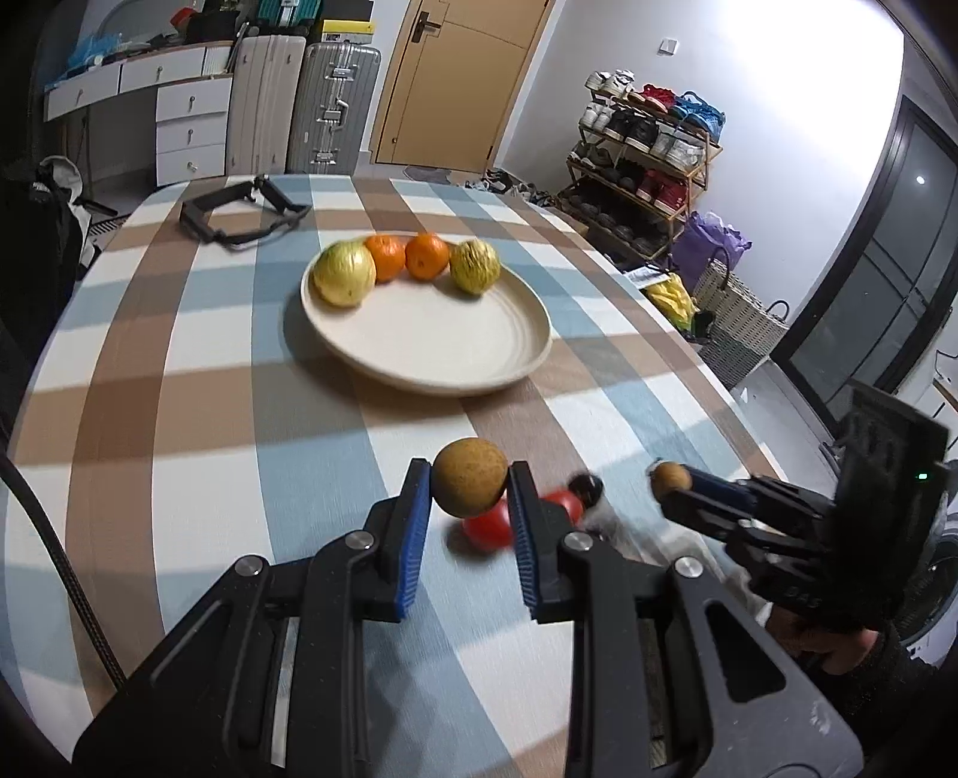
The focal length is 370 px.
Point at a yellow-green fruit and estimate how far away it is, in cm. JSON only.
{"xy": [473, 260], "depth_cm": 30.3}
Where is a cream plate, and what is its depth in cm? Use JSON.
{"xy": [427, 339], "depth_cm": 27.2}
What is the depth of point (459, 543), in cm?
17.4
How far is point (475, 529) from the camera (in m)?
0.16
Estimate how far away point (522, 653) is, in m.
0.14
